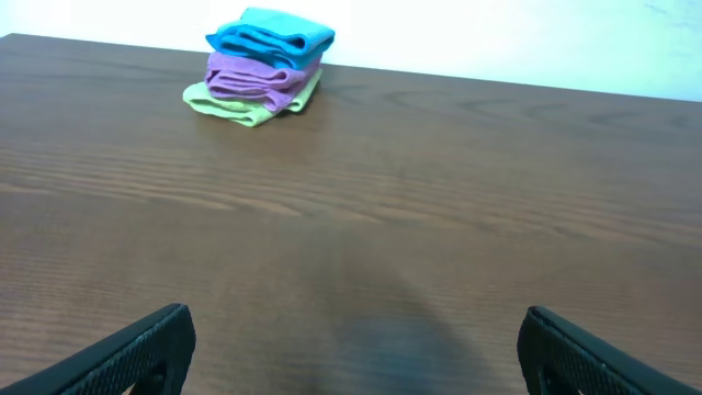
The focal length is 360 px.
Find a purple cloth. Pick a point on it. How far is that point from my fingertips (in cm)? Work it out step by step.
Where the fingertips would meet: at (349, 324), depth ≈ 9.5 cm
Purple cloth: at (239, 78), depth ≈ 41.0 cm
Forward = object depth - fingertip depth = 41.0 - 9.5 = 31.5 cm
Right of the fingertips ≈ -13.0 cm
Down from the fingertips ≈ -17.2 cm
Total distance = √(forward² + right² + down²) = √(31.5² + (-13.0)² + (-17.2)²) = 38.2 cm
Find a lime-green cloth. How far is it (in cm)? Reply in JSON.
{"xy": [247, 113], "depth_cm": 41.9}
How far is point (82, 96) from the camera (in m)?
0.44
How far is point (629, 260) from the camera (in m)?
0.32
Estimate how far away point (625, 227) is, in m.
0.35
